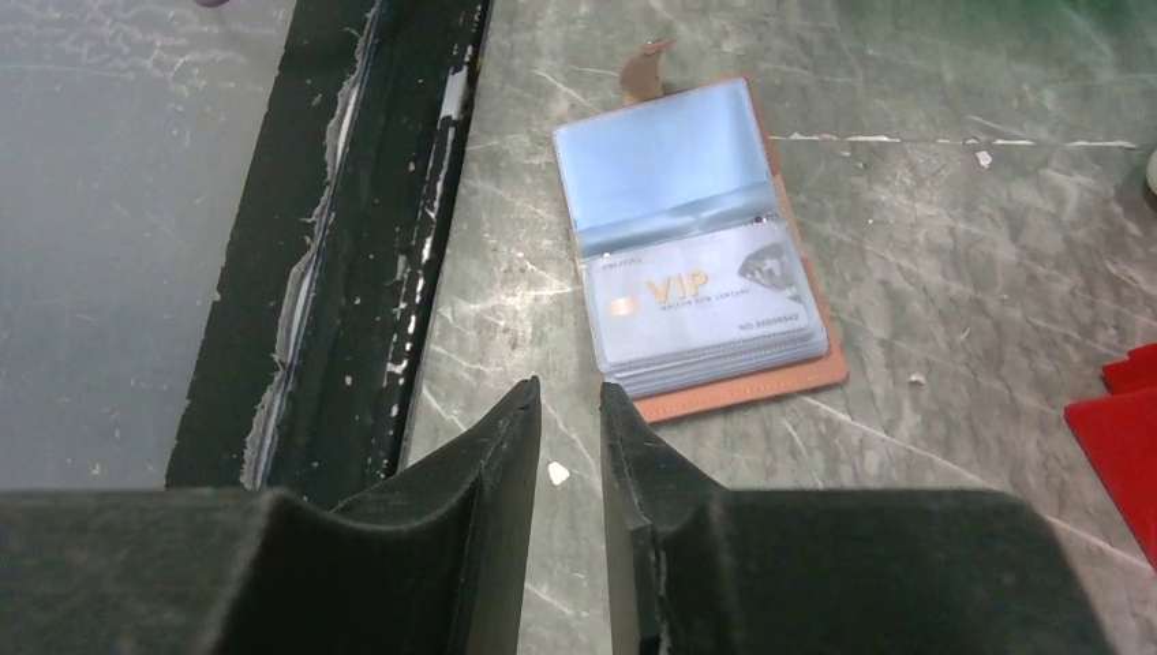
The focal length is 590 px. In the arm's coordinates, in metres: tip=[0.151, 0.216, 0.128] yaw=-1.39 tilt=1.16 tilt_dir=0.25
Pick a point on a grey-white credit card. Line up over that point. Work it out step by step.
Grey-white credit card: pixel (692, 294)
Going straight down, the gripper lands at: (619, 442)
Gap right in the image ≈ 0.035 m
Gap up in the image ≈ 0.063 m
Image right, in the arm's axes = (cos(yaw), sin(yaw)) = (cos(-1.39), sin(-1.39)) = (0.180, -0.984)
Image up, in the arm's axes = (-sin(yaw), cos(yaw)) = (0.984, 0.180)
Move = gap right × image right + gap up × image up = 0.035 × (0.180, -0.984) + 0.063 × (0.984, 0.180) = (0.068, -0.023) m
Target = tip + move = (0.151, 0.216) + (0.068, -0.023) = (0.219, 0.193) m
Distance to move = √(0.068² + (-0.023)²) = 0.072 m
Lined up before the move (within 0.02 m)? 0.072 ≥ 0.02, so no
